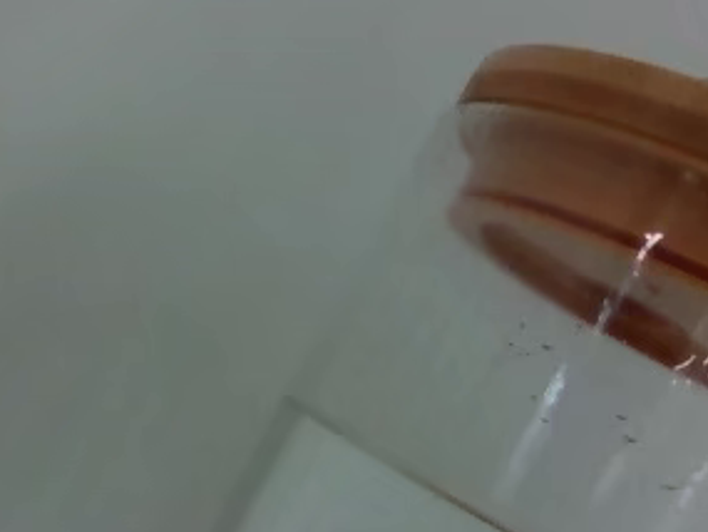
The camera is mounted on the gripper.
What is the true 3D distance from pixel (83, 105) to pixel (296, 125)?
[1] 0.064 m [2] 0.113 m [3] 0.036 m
[1] 0.064 m
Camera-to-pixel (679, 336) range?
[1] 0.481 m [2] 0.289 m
[2] 0.289 m
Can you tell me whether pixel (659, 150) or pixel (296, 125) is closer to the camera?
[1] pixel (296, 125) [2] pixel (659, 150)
[2] pixel (659, 150)
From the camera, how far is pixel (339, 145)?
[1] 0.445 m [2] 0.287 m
[1] 0.445 m
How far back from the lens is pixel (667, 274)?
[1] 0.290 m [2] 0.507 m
[1] 0.290 m
